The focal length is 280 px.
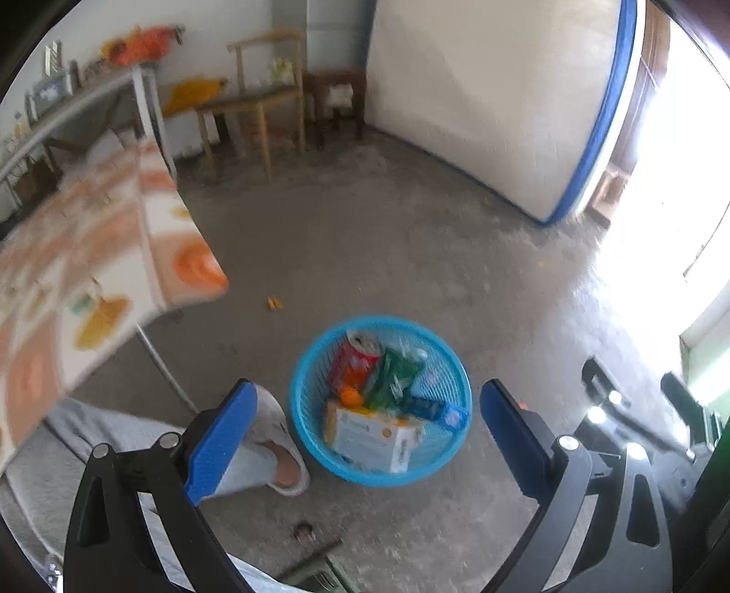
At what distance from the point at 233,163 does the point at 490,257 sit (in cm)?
134.6

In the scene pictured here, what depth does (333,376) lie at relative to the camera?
409 mm

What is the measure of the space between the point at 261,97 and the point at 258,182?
0.400m

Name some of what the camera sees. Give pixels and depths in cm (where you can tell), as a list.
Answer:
- red can (354, 365): 39.1 cm
- orange fruit (351, 396): 38.6 cm
- counter (91, 256)

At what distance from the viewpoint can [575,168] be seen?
757mm

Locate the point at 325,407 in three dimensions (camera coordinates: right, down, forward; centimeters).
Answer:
(-6.1, 15.5, 41.2)

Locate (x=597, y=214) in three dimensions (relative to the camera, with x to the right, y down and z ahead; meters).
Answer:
(1.325, -0.534, 1.123)

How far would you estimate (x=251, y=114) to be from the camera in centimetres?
116.2

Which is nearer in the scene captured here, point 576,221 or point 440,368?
point 440,368

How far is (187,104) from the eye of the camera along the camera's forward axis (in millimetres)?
1202

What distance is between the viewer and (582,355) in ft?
2.103

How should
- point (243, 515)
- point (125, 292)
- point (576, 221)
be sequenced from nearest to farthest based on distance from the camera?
point (125, 292) < point (243, 515) < point (576, 221)

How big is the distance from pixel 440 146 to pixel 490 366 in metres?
1.158

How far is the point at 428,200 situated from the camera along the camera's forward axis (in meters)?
1.044

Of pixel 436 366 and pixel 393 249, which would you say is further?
pixel 393 249

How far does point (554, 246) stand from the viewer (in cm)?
94.0

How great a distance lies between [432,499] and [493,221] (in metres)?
0.980

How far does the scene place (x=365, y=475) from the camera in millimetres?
299
